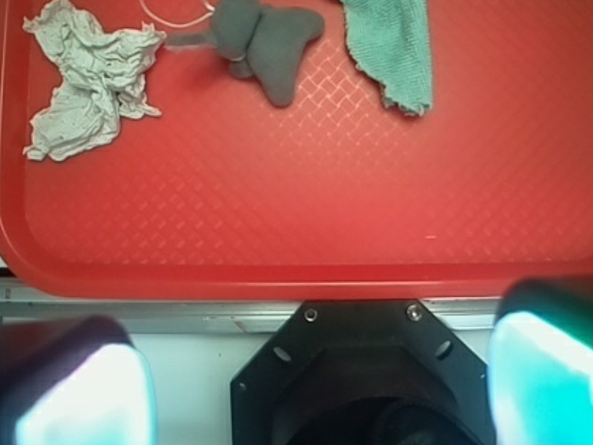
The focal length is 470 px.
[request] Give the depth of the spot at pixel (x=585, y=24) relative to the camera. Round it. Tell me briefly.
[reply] Approximately 0.27 meters.
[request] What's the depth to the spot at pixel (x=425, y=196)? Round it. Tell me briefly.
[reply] Close to 0.27 meters.
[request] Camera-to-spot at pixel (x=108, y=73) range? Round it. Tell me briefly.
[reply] It's roughly 0.26 meters from the lens.
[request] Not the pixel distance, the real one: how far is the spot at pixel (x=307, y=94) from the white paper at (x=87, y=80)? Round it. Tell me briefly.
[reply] The distance is about 0.13 meters.
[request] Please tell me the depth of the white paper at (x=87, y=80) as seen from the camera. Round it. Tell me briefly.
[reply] I'd say 0.26 meters.
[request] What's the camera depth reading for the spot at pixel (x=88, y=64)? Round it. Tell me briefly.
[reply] Roughly 0.26 meters from the viewpoint.
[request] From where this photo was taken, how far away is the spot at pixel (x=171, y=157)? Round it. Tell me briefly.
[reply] 0.28 meters.
